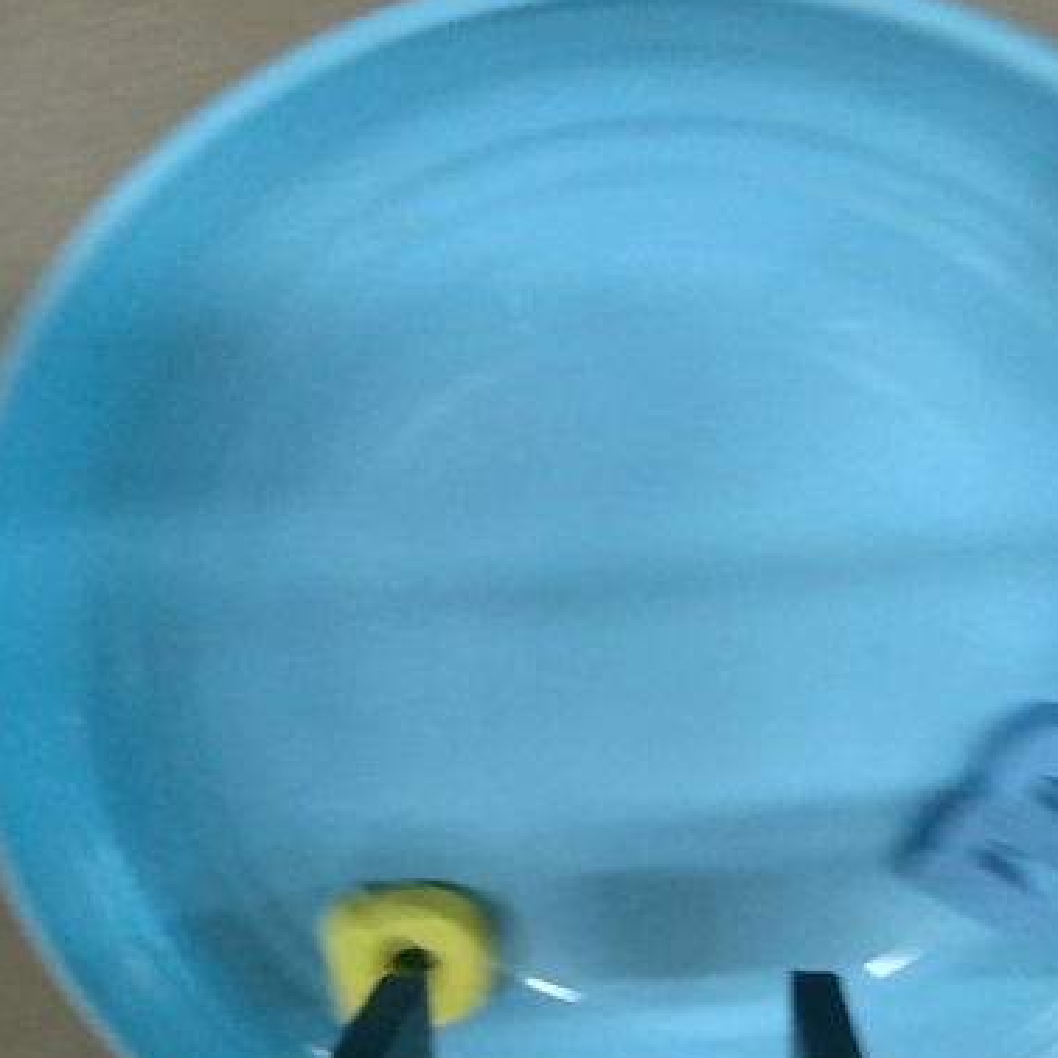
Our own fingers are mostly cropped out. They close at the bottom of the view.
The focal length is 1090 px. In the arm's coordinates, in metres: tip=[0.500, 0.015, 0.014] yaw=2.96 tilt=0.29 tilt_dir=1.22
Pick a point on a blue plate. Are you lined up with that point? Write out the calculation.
Blue plate: pixel (674, 268)
Where the gripper would land: (621, 957)
Error right in the image ≈ 0.011 m
Error up in the image ≈ 0.108 m
Image right, in the arm's axes = (cos(yaw), sin(yaw)) = (cos(2.96), sin(2.96)) = (-0.984, 0.181)
Image up, in the arm's axes = (-sin(yaw), cos(yaw)) = (-0.181, -0.984)
Move = error right × image right + error up × image up = 0.011 × (-0.984, 0.181) + 0.108 × (-0.181, -0.984) = (-0.030, -0.104) m
New position = tip + move = (0.500, 0.015) + (-0.030, -0.104) = (0.470, -0.089) m
Distance to move = √((-0.030)² + (-0.104)²) = 0.108 m
Lined up (within 0.02 m)? 0.108 ≥ 0.02, so no
